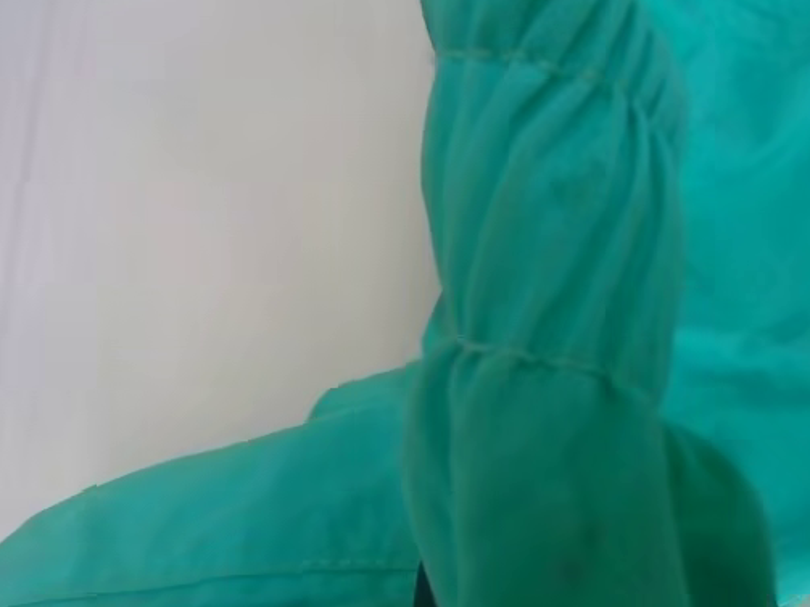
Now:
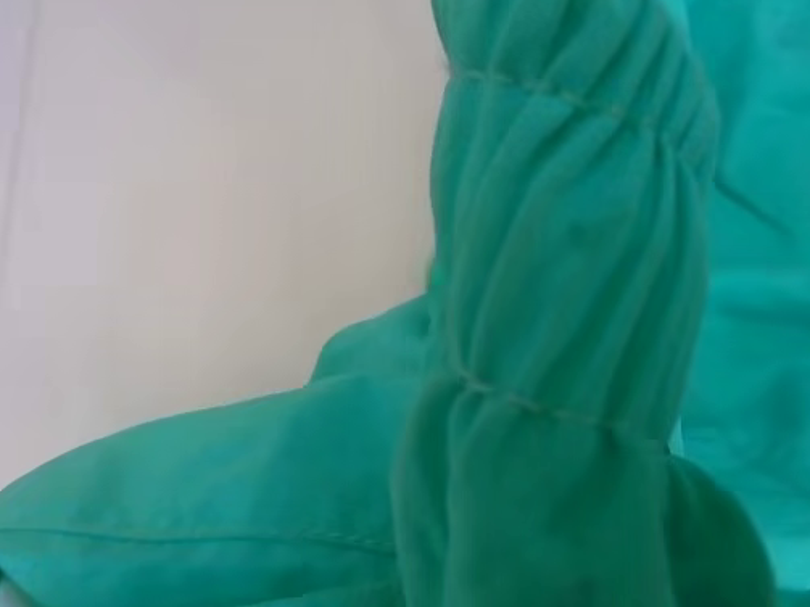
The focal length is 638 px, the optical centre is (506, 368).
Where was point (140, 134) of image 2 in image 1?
[136, 206]
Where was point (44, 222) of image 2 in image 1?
[45, 289]
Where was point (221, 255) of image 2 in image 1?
[211, 319]
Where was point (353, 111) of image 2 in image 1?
[332, 186]
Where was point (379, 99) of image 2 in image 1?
[356, 174]
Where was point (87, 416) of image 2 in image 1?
[86, 470]
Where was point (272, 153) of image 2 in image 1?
[259, 224]
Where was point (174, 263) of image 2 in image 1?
[168, 326]
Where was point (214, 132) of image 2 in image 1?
[205, 204]
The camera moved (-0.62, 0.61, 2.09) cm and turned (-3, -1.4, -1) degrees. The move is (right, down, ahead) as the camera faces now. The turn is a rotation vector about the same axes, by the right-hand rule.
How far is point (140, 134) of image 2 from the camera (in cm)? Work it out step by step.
Same point in image 1: (136, 206)
Lens distortion: small
Corrected for the turn = (136, 206) rotated by (3, 1.4, 1) degrees = (154, 166)
Shift in y = 166 - 134 = 32 px
Pixels from centre = 166 - 368 = -202 px
Depth = (focal length × move down - pixels from centre × move ahead) / shift = (638 × 0.61 - (-202) × 2.09) / 32 = (389.18 - (-422.18)) / 32 = 811.36 / 32 = 25.4 cm
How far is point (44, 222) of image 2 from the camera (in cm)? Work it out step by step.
Same point in image 1: (45, 289)
Lens distortion: too large to triangulate
Estimated depth ≈ 23.4 cm
